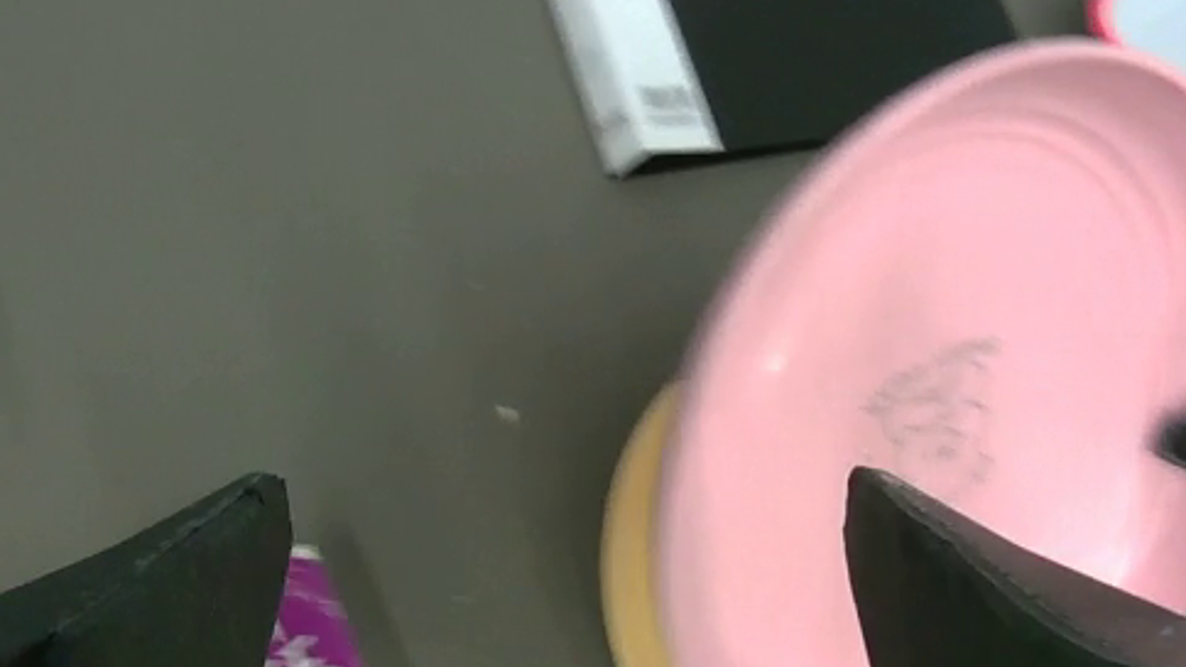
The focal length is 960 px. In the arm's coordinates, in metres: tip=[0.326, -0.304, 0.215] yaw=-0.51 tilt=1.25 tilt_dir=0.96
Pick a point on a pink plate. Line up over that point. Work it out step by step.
Pink plate: at (1025, 266)
Where the gripper would land: (411, 626)
Offset right in the picture: about 0.132 m
Offset up in the picture: about 0.076 m
Picture right, in the arm's axes = (cos(yaw), sin(yaw)) = (cos(-0.51), sin(-0.51)) = (0.873, -0.488)
Picture up, in the arm's axes = (-sin(yaw), cos(yaw)) = (0.488, 0.873)
Move = offset right * picture right + offset up * picture up = 0.132 * (0.873, -0.488) + 0.076 * (0.488, 0.873) = (0.152, 0.002) m
New position = tip + move = (0.326, -0.304) + (0.152, 0.002) = (0.478, -0.302) m
Distance to move = sqrt(0.152^2 + 0.002^2) = 0.152 m
Lined up to begin with (within 0.02 m)? 0.152 >= 0.02, so no
